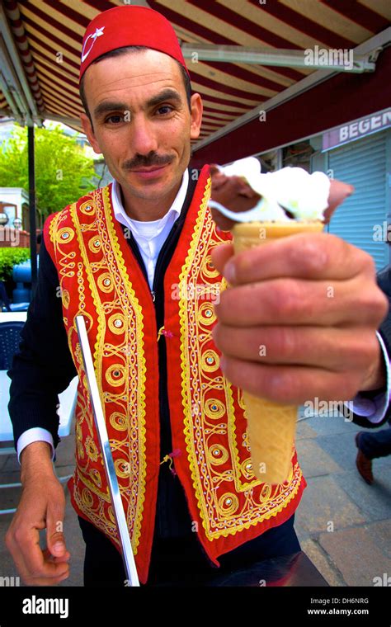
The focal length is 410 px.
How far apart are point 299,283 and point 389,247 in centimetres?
531

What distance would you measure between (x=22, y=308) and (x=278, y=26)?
4756 mm

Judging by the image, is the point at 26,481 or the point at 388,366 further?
the point at 26,481

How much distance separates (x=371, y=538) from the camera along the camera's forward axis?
109 inches

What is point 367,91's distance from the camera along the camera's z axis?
360 cm

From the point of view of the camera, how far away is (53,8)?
12.7ft

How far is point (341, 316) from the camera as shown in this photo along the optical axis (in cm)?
63

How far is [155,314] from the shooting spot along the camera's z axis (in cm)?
134

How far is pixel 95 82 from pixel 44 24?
151 inches

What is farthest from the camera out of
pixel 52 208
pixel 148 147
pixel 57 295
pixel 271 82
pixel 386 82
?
pixel 52 208

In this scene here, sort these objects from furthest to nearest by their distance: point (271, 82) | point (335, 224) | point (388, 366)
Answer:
point (335, 224)
point (271, 82)
point (388, 366)

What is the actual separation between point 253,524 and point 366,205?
18.5 feet

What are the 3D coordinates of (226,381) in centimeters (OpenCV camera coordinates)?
(10, 21, 130)

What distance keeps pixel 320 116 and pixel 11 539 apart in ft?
14.6

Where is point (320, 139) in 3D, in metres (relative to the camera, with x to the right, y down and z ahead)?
(1.96, -2.74, 6.47)

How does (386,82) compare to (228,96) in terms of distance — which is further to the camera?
(228,96)

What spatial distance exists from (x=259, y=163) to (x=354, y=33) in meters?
3.83

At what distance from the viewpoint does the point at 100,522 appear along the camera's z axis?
141 centimetres

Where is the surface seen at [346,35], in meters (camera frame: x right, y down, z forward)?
(1.34, -2.48, 3.68)

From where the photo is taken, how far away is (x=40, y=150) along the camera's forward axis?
76.8 ft

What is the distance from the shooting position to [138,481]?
1320 millimetres

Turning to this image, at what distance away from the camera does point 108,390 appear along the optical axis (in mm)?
1322

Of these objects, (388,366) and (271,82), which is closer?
(388,366)
